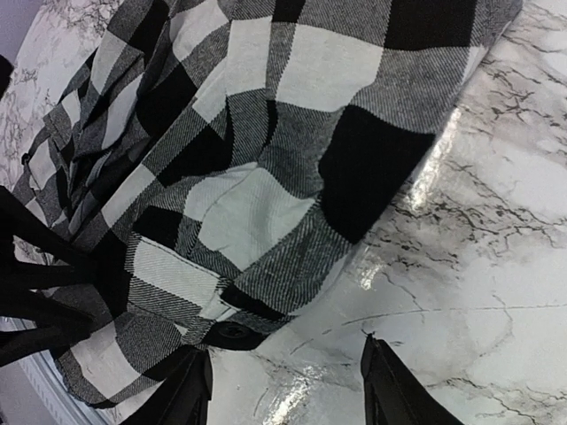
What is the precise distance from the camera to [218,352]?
15.2 cm

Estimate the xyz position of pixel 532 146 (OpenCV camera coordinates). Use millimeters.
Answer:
(112, -28, 99)

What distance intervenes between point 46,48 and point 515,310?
51.0cm

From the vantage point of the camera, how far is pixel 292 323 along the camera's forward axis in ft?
0.451

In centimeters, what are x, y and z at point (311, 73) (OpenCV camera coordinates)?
(1.5, -5.8, 11.9)

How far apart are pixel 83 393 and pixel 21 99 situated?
1.261 ft

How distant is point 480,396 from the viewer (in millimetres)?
100

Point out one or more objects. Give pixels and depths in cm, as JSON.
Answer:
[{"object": "checked shirt", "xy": [292, 71], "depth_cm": 12.3}]

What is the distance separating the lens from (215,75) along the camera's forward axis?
14.1 centimetres

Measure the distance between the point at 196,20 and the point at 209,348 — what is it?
0.602ft

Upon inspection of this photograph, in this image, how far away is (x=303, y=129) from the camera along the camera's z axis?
0.121m

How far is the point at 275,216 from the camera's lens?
0.110 m

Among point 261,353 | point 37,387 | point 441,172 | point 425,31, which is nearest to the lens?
point 425,31

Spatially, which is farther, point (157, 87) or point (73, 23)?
point (73, 23)

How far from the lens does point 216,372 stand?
0.500 ft

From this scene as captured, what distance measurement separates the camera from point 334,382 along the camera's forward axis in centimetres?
12.7

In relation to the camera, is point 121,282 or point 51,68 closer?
point 121,282
